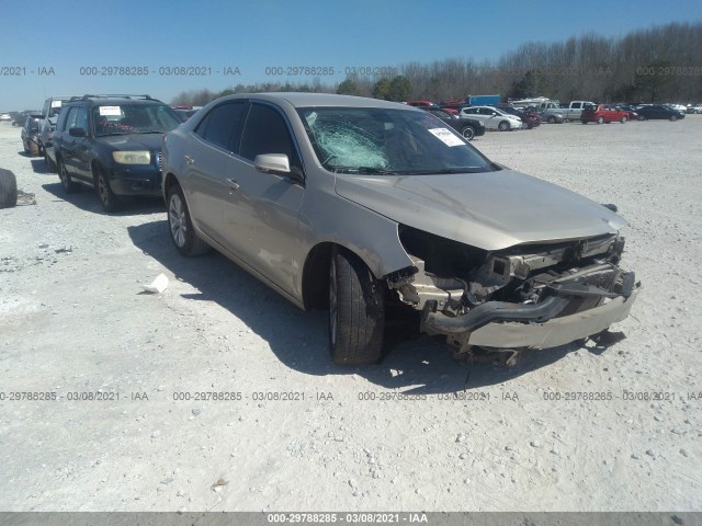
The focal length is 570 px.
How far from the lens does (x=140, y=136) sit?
8.95 meters

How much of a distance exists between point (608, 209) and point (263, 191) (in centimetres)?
250

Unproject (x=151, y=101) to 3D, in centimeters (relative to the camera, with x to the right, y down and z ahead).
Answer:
(-347, -282, 987)

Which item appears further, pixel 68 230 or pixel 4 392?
pixel 68 230

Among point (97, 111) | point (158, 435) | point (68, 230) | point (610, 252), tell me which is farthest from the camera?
point (97, 111)

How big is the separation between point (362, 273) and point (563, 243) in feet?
3.98

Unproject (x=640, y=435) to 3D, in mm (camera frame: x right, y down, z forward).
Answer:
(1559, 932, 3051)

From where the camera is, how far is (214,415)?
3.26 metres

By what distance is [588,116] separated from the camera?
44.8m

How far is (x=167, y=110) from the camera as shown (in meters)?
9.79

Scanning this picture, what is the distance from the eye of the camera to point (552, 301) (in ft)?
10.3

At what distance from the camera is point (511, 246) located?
3.09 meters

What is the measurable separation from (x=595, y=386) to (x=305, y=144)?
2520 millimetres

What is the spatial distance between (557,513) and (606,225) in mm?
1842

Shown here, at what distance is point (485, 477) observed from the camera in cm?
274

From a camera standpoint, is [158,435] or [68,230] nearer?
[158,435]

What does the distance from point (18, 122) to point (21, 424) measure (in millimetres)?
52844

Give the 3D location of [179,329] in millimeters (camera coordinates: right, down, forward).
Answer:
(-1335, 516, 4398)

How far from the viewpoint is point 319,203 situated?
12.2ft

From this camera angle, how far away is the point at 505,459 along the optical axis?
2.87 metres

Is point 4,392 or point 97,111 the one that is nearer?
point 4,392

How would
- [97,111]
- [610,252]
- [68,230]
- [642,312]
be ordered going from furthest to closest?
[97,111]
[68,230]
[642,312]
[610,252]

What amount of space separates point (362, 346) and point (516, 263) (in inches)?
41.9
